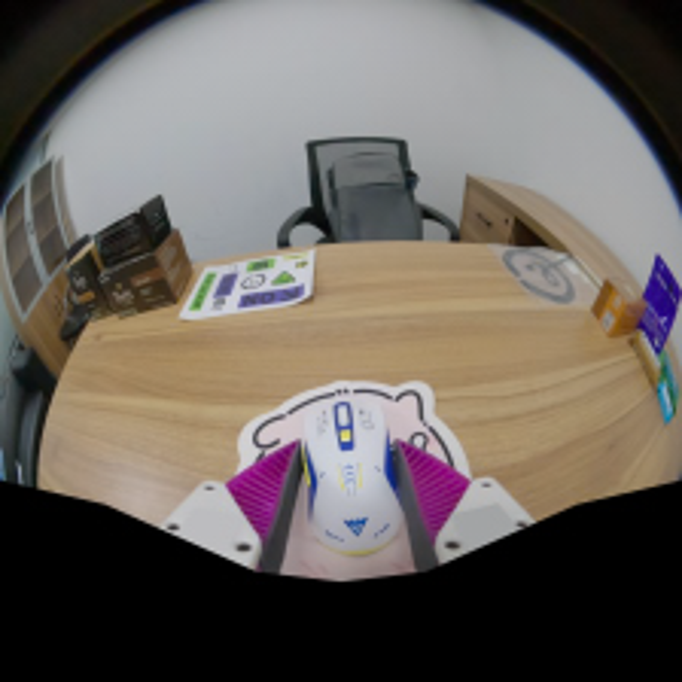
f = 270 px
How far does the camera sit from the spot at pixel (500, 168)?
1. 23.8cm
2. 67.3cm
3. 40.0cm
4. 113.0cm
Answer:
4
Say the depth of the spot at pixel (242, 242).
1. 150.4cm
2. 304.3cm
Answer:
1
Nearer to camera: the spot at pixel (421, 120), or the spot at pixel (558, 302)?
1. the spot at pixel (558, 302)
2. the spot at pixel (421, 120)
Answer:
1
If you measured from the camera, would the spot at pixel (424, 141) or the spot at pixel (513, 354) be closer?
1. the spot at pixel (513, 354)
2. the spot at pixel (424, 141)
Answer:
1
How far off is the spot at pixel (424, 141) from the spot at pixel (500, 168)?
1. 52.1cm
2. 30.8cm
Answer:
1
